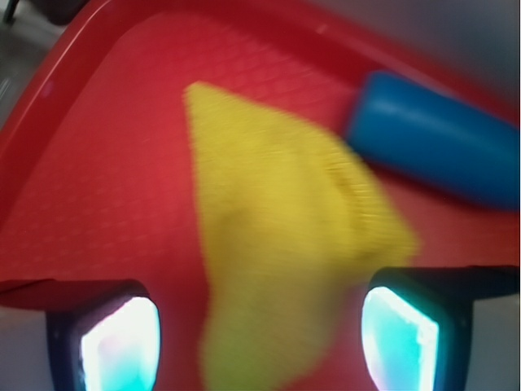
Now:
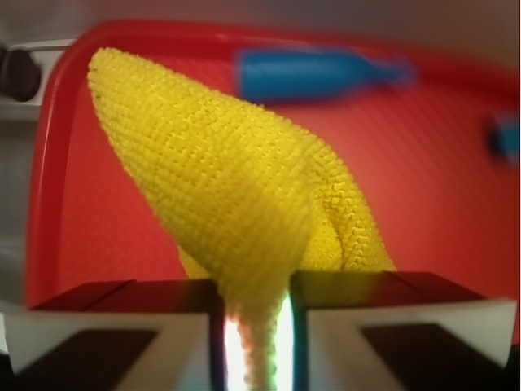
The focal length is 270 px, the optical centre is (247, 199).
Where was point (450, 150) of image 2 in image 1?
out of view
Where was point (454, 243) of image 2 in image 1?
out of view
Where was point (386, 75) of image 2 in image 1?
out of view
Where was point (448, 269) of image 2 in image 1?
out of view
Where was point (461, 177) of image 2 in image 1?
out of view
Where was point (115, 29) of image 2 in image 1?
out of view
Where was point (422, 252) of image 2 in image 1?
out of view
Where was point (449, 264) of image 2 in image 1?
out of view
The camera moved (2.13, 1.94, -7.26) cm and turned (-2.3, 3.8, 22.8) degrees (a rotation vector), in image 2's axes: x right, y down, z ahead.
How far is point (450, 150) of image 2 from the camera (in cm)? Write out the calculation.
Match in image 1: out of view, so can't triangulate
Depth by eye ≈ 18.6 cm
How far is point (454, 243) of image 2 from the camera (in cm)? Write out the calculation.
Match in image 1: out of view, so can't triangulate
Depth by eye ≈ 18.6 cm
